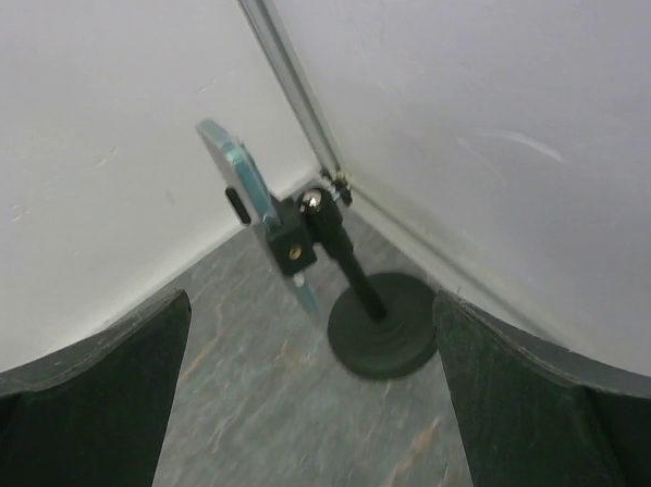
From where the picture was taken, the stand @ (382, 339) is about 38.4 cm away.
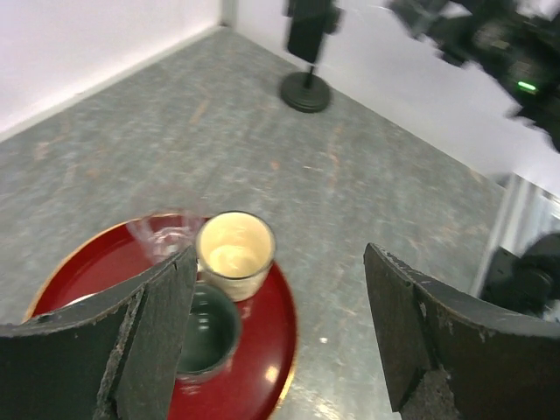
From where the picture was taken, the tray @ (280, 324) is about 43.4 cm away.
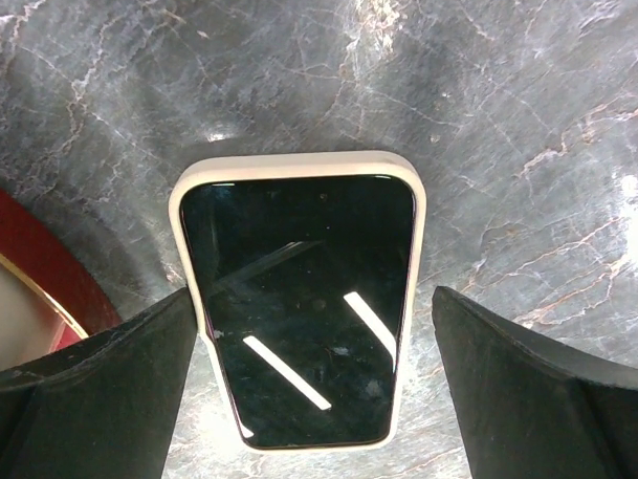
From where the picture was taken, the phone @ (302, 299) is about 14.1 cm away.
